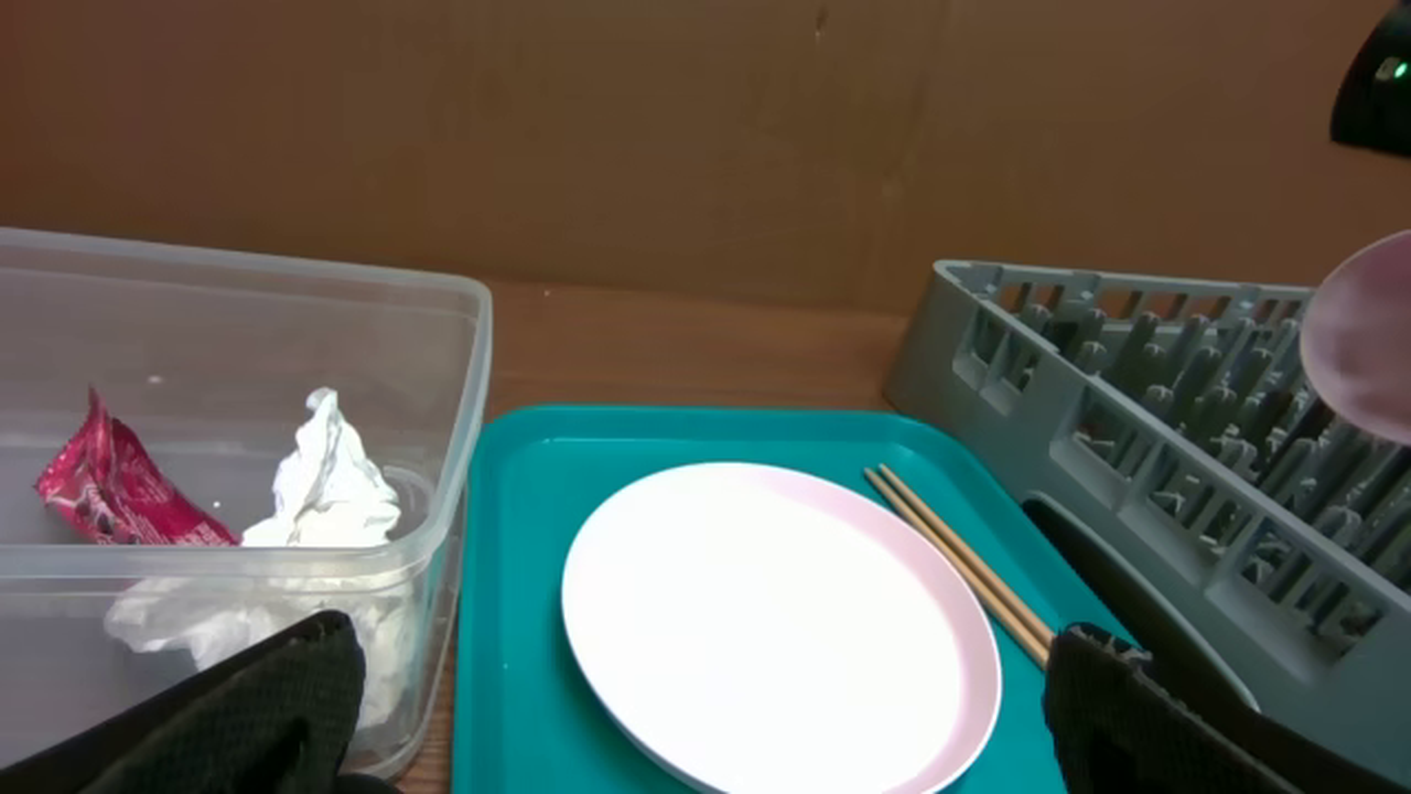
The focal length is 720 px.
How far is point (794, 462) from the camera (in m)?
0.433
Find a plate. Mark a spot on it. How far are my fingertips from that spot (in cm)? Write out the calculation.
Where the fingertips would meet: pixel (699, 653), depth ≈ 9.5 cm
Plate: pixel (781, 638), depth ≈ 31.1 cm
Ahead = object depth - fingertip depth = 31.1 - 9.5 = 21.6 cm
Right of the fingertips ≈ 3.3 cm
Down from the fingertips ≈ 7.0 cm
Straight-line distance = sqrt(ahead^2 + right^2 + down^2) = sqrt(21.6^2 + 3.3^2 + 7.0^2) = 22.9 cm
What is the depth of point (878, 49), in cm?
55.0
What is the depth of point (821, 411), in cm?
45.7
